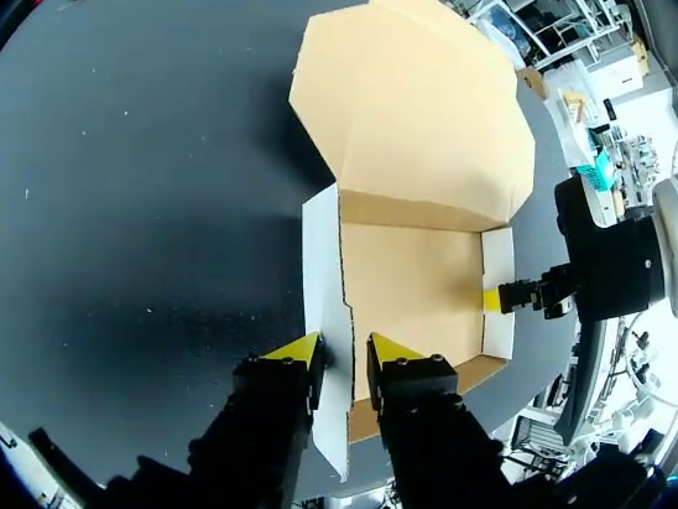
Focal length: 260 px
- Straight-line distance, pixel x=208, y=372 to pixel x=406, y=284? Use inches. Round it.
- Roughly 6 in in a straight line.
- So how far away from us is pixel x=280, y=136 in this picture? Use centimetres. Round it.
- Maybe 17 cm.
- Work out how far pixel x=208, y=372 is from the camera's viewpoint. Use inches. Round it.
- Maybe 6 in.
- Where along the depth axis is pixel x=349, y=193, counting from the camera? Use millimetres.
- 139 mm or so.
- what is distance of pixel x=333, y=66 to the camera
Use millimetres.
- It's roughly 110 mm from the lens.
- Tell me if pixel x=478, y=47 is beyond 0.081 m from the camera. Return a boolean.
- True
